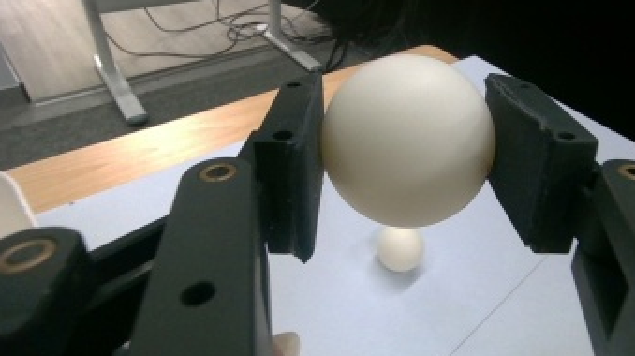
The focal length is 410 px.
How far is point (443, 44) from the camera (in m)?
1.683
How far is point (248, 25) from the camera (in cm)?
222.6
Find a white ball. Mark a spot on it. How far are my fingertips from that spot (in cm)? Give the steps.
Where the fingertips would meet: at (395, 124), depth ≈ 10.8 cm
White ball: at (407, 137), depth ≈ 9.8 cm
Ahead = object depth - fingertip depth = 9.8 - 10.8 = -1.0 cm
Right of the fingertips ≈ 0.2 cm
Down from the fingertips ≈ 0.4 cm
Straight-line distance = √(ahead² + right² + down²) = √((-1.0)² + 0.2² + 0.4²) = 1.1 cm
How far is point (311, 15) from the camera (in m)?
2.423
